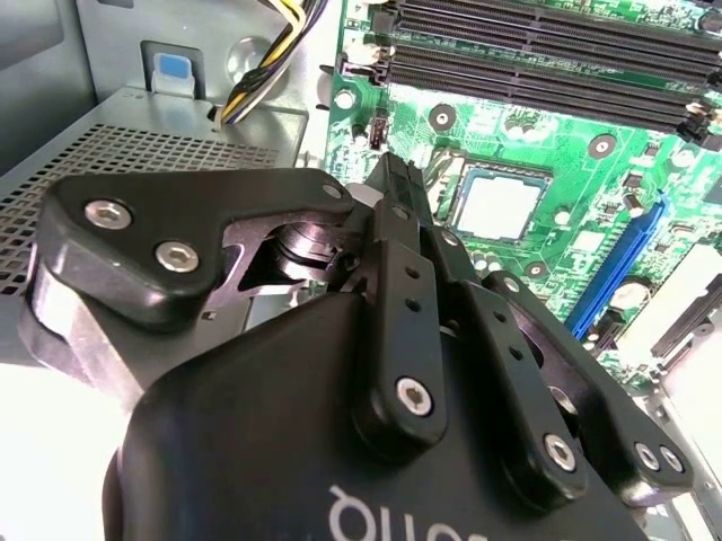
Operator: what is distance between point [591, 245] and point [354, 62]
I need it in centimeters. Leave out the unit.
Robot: 15.8
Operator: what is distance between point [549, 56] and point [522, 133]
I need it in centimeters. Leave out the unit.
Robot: 3.3
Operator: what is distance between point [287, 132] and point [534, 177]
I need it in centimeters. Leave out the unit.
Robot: 11.6
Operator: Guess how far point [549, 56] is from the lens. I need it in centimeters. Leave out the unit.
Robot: 17.5
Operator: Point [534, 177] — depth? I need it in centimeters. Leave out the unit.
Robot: 21.0
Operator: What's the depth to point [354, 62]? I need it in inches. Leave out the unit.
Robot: 6.6
